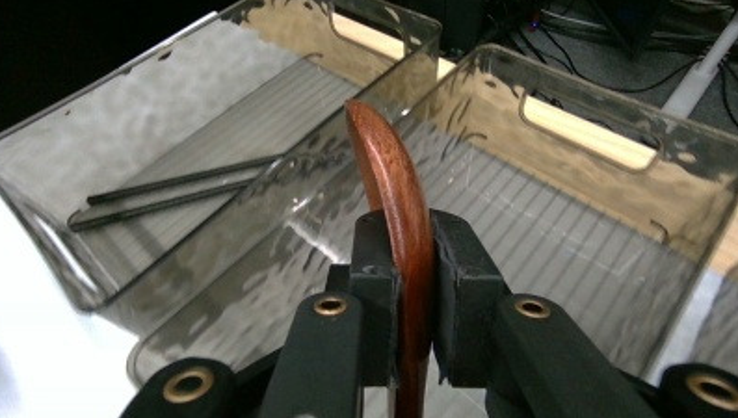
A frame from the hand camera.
Tell me which of the spot at pixel (378,266) and the spot at pixel (250,142) sits nearer to the lens.
the spot at pixel (378,266)
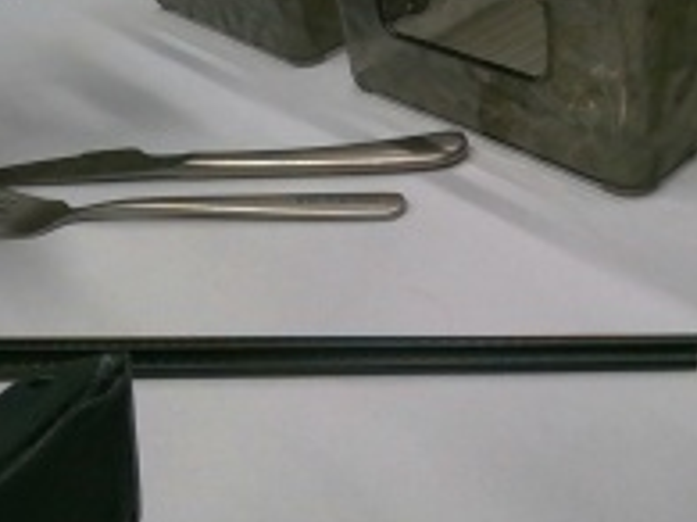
Tell me which of the spot at pixel (37,355) and the spot at pixel (237,448) sits nearer to the lens.
the spot at pixel (237,448)
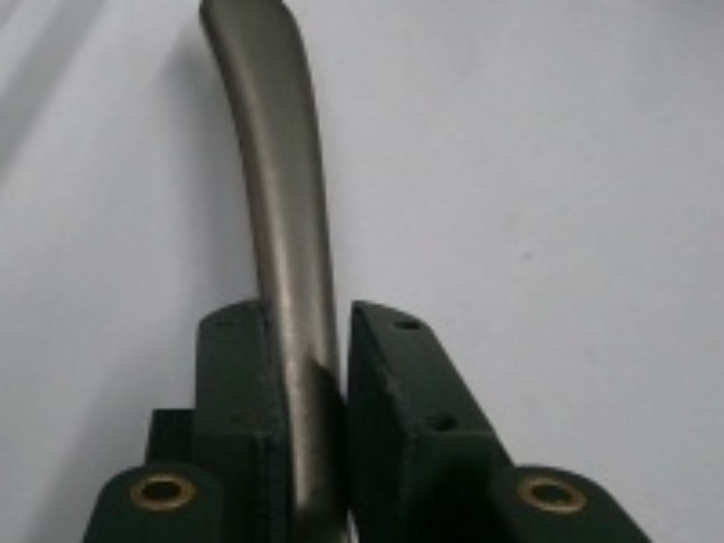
Tell me which of the spot at pixel (334,371) and the spot at pixel (678,128) sits nearer to the lens.
the spot at pixel (334,371)
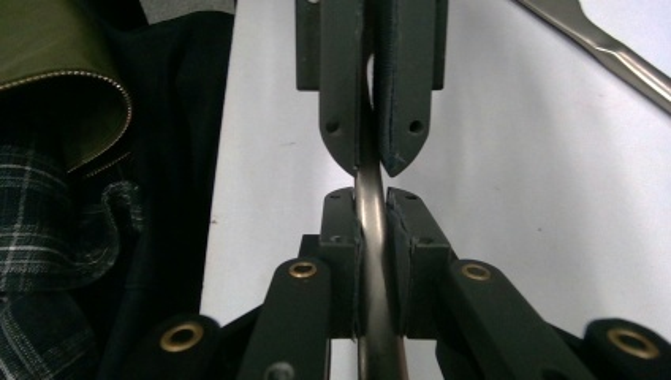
Tell me which of the spot at pixel (231,350) and the spot at pixel (473,129) sits nearer to the lens.
the spot at pixel (231,350)
